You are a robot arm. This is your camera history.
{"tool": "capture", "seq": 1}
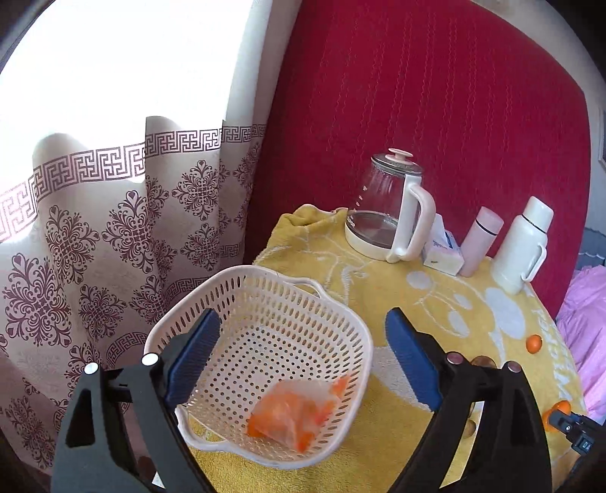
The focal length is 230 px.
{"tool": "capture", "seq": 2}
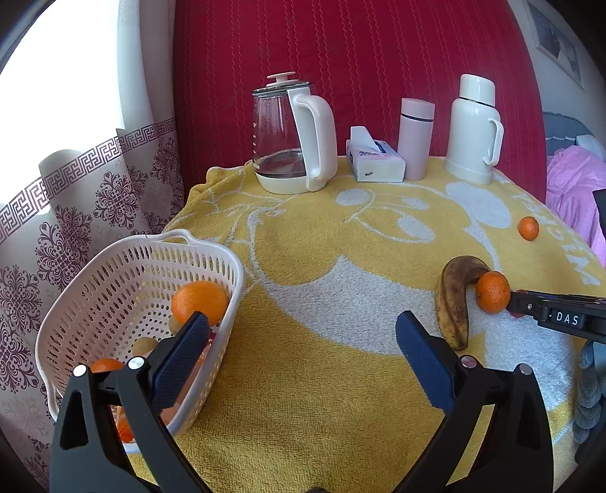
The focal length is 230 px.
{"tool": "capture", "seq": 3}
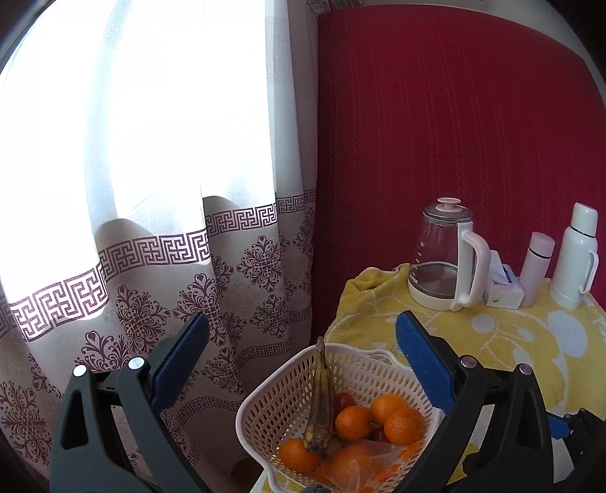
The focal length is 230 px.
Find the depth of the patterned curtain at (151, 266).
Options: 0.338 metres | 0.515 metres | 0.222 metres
0.338 metres
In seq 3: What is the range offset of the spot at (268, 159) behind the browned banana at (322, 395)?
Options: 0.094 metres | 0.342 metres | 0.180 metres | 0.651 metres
0.342 metres
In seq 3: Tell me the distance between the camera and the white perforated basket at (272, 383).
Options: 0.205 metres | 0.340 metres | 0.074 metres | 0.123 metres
0.205 metres
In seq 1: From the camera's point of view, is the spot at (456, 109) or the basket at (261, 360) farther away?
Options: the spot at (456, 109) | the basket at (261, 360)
the spot at (456, 109)
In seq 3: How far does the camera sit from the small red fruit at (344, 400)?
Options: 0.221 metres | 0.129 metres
0.221 metres
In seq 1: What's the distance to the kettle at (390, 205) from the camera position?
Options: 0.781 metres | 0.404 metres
0.404 metres
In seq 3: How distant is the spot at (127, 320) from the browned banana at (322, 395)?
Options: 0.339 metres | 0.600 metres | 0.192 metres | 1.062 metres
0.339 metres
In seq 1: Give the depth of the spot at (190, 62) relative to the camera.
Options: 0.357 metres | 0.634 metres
0.357 metres
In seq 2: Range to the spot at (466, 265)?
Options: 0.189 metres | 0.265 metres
0.189 metres
